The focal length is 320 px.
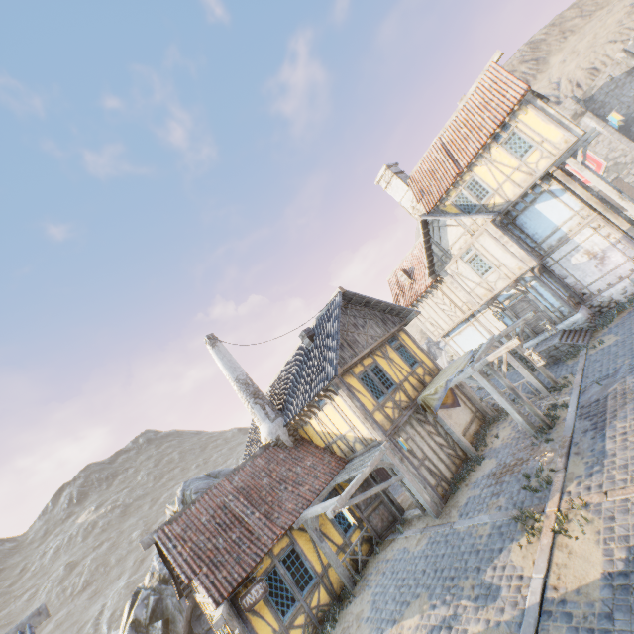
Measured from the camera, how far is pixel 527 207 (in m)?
16.0

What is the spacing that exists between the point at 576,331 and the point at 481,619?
13.9 m

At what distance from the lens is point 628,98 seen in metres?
37.9

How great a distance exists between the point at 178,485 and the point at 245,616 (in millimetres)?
82102

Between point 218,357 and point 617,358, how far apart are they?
16.7 meters

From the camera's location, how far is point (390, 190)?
21578 millimetres

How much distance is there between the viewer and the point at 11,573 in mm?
66562

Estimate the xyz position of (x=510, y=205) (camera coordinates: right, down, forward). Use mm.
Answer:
(9775, -5625, 16000)

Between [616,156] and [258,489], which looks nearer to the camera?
[258,489]

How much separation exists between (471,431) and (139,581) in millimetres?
52573

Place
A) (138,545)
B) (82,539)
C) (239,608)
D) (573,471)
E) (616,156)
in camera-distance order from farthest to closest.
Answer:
1. (82,539)
2. (138,545)
3. (616,156)
4. (239,608)
5. (573,471)

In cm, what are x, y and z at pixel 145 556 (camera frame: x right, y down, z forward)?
(-2762, 3844, 5094)

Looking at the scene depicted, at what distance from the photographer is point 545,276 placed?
1633cm

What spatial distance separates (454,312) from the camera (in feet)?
68.3

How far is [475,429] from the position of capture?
46.6 feet

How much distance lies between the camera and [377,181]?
21828 mm

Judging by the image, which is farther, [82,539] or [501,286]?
[82,539]

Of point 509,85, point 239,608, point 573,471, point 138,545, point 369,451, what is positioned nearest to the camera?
point 573,471

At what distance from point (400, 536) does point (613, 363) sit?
9811 mm

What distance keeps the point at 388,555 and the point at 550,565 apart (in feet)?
20.6

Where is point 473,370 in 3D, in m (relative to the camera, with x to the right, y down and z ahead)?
(5.60, 1.94, 11.38)

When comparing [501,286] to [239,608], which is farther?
[501,286]

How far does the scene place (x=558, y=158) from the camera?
14.2 metres
